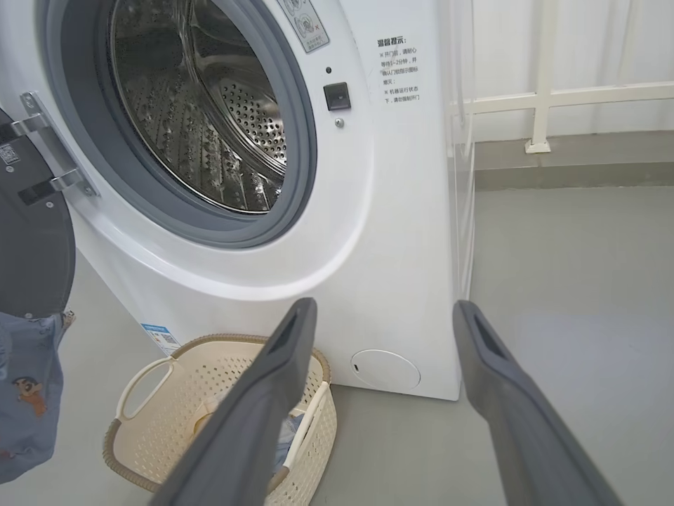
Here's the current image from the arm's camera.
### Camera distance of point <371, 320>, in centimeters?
About 44.8 cm.

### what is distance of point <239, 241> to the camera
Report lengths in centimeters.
About 46.7 cm.

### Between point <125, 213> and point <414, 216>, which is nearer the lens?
Point <414, 216>.

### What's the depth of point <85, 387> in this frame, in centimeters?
About 77.3 cm.

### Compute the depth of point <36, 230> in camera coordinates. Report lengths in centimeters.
About 45.5 cm.

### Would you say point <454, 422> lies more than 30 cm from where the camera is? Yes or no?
Yes.

